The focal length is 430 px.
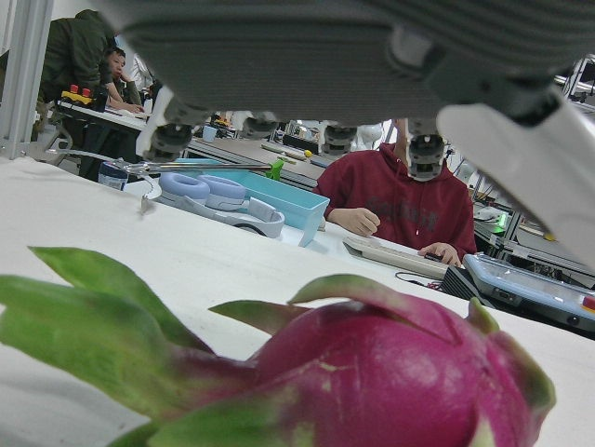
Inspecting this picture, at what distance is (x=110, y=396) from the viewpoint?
157 millimetres

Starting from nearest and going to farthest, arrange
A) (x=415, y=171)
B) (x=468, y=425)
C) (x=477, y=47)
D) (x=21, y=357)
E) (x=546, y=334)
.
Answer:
1. (x=477, y=47)
2. (x=468, y=425)
3. (x=415, y=171)
4. (x=21, y=357)
5. (x=546, y=334)

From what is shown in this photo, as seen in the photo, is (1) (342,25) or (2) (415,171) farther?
(2) (415,171)

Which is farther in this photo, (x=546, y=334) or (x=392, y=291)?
(x=546, y=334)

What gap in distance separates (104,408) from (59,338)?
0.268 feet

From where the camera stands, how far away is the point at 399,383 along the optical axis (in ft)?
0.46

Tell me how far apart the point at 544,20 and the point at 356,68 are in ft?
0.11

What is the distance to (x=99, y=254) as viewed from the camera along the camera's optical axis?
0.646ft

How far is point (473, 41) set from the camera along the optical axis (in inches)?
2.77

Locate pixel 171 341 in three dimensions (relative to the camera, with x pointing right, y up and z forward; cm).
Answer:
(-5.0, -4.7, 17.0)

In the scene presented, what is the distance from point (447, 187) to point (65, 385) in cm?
143.7

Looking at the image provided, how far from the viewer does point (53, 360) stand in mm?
154

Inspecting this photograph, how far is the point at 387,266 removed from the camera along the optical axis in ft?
3.21

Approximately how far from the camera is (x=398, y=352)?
0.486ft

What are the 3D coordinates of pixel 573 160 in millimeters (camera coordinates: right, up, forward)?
(51, 11, 79)

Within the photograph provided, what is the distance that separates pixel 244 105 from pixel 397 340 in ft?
0.33

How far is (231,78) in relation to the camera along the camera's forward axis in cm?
9.1

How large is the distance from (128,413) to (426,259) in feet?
3.13

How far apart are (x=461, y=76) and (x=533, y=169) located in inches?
0.91

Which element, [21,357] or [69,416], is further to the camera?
[21,357]

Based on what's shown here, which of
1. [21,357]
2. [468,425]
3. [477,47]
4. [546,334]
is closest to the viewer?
[477,47]

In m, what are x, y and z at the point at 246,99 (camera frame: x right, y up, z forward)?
(-0.012, 0.027, 0.097)

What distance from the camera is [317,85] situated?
0.299ft
